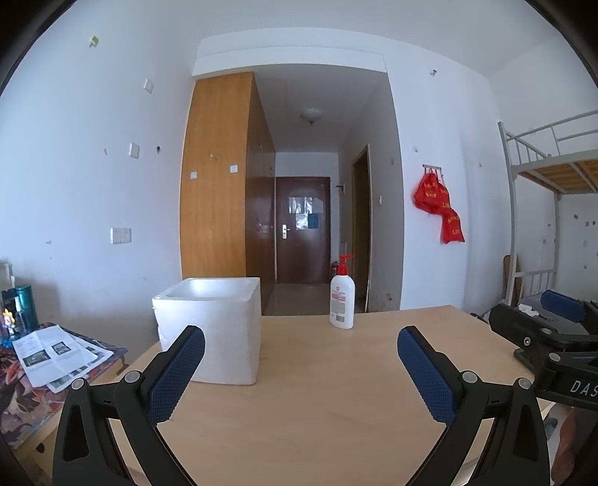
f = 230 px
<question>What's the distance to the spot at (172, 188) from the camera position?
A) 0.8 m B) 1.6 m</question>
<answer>B) 1.6 m</answer>
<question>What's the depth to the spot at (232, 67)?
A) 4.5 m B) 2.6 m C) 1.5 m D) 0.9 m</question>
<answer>C) 1.5 m</answer>
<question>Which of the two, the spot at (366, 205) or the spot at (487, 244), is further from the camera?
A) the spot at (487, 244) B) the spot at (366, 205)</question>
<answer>B) the spot at (366, 205)</answer>
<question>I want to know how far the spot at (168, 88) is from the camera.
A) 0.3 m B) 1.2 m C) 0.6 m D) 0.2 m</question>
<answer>B) 1.2 m</answer>
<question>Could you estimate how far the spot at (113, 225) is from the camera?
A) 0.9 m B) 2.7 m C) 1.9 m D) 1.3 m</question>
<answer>A) 0.9 m</answer>
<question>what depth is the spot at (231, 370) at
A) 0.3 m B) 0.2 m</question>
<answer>A) 0.3 m</answer>
